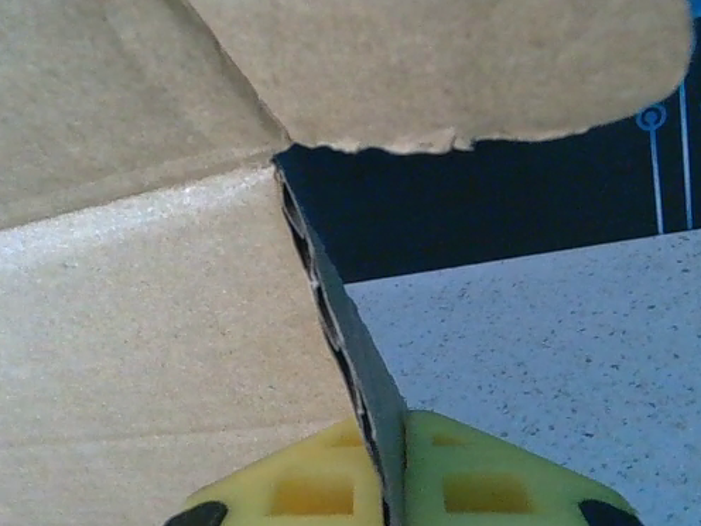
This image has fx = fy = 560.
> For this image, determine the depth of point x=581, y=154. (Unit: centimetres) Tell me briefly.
The z-distance from the camera to point x=581, y=154 is 34.7 centimeters.
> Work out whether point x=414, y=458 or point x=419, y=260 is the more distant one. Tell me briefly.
Comparing point x=419, y=260 and point x=414, y=458, the more distant object is point x=419, y=260.
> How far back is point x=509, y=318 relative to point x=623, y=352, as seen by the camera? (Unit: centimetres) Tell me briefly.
Point x=509, y=318 is farther from the camera than point x=623, y=352 by 5.5 centimeters.
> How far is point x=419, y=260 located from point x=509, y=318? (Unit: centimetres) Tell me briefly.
Point x=509, y=318 lies at a distance from point x=419, y=260 of about 9.5 centimeters.
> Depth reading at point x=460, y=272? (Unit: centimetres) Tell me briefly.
Measured from the camera, point x=460, y=272 is 40.7 centimeters away.
